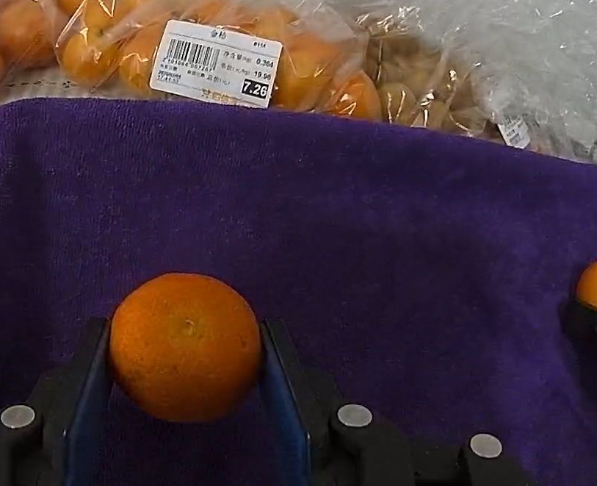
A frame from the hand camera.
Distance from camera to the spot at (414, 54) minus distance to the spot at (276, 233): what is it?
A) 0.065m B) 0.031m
A
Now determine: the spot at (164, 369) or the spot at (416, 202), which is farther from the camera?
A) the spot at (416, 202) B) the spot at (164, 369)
A
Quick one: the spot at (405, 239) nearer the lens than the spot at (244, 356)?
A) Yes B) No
B
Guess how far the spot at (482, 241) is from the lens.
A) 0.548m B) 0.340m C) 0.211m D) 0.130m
C
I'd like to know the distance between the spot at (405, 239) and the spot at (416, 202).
0.019m
